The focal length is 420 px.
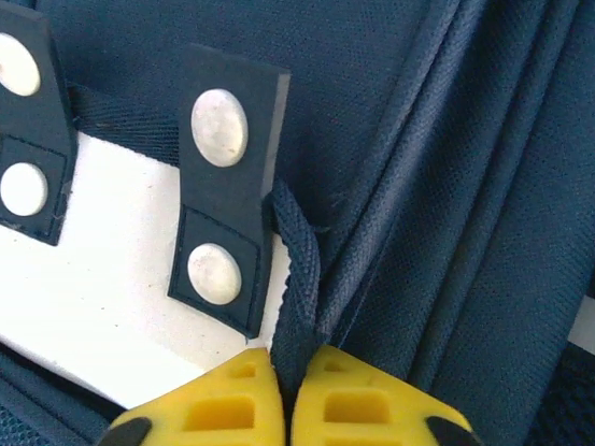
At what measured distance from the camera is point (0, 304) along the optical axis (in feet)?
0.399

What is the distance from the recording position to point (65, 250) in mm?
118

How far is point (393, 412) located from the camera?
0.067m

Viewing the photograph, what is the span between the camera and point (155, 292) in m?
0.110

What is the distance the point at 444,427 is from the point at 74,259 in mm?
103

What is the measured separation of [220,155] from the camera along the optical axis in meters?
0.088

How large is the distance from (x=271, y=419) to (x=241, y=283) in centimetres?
3.8

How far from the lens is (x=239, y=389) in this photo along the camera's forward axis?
73 mm

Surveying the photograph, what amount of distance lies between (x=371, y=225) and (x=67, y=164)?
0.087 m

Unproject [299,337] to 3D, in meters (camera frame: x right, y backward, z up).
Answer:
(0.000, -0.077, -0.021)

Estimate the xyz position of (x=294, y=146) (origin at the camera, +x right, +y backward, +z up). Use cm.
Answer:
(-0.1, -11.0, 2.0)

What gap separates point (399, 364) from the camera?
3.66 inches

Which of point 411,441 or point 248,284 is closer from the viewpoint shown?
point 411,441

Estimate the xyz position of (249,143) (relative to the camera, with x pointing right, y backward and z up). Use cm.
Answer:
(-1.0, -8.6, 1.6)

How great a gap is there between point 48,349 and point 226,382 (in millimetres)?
71

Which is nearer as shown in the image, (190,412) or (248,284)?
(190,412)

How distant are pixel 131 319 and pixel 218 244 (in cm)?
3.6

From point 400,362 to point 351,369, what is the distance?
0.69 inches

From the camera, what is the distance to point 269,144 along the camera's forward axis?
0.084m

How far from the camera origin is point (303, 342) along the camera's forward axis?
78mm

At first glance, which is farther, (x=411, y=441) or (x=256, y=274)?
(x=256, y=274)
